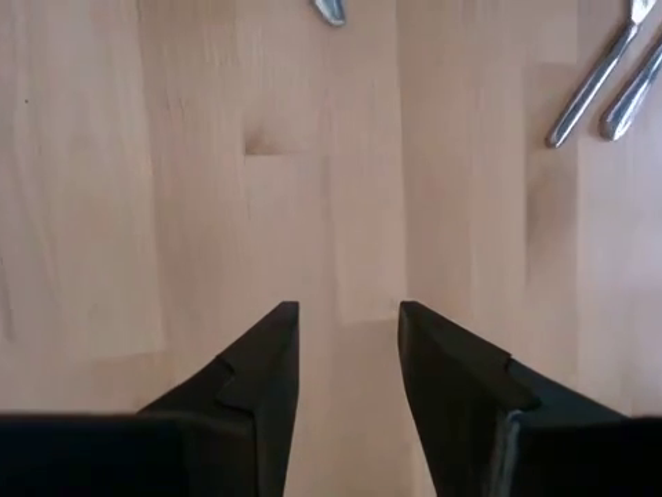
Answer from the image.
[INFO] Image vertical correction to aim the fingers at the utensil at (582,97): Up.
[INFO] fingertip plane to the utensil at (582,97): 0.228 m.
[INFO] side offset from the gripper to the utensil at (582,97): 0.177 m right.
